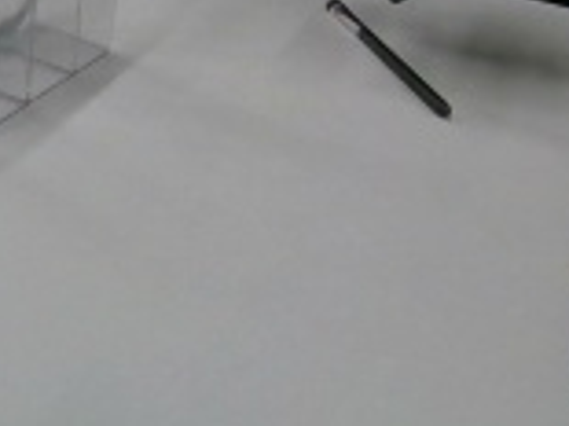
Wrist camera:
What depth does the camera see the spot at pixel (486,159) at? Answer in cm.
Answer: 40.9 cm
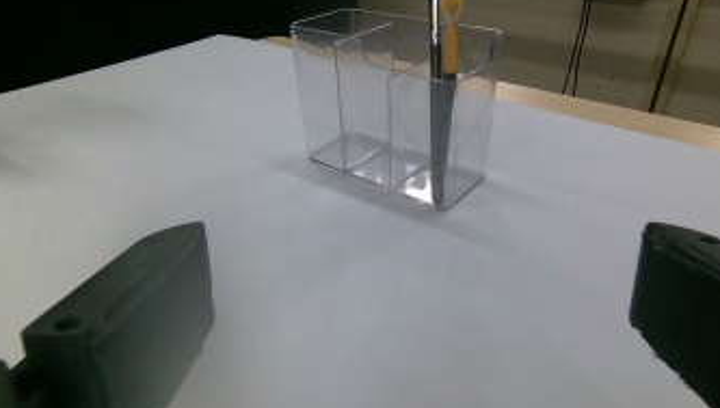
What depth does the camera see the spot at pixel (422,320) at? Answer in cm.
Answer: 22.1 cm
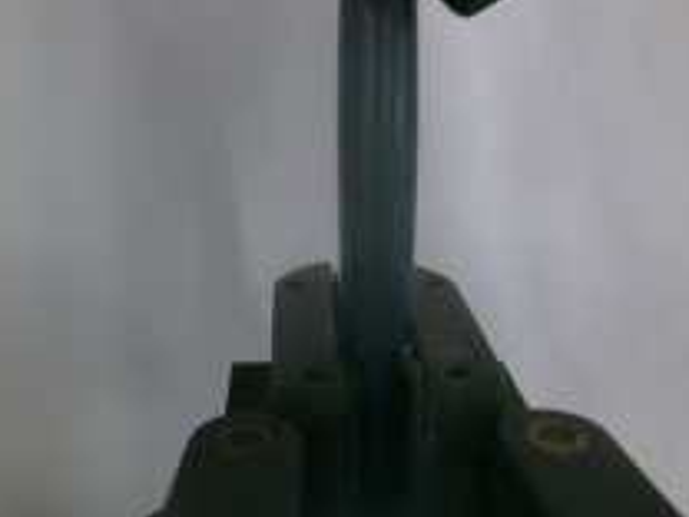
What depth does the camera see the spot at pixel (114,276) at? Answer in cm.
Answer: 13.8 cm
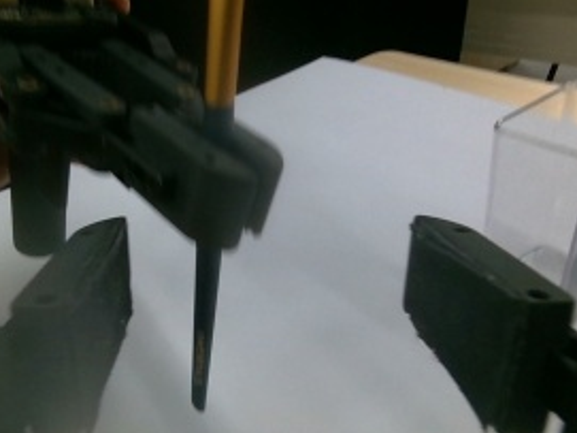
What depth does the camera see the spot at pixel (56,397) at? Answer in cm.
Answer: 6.8 cm
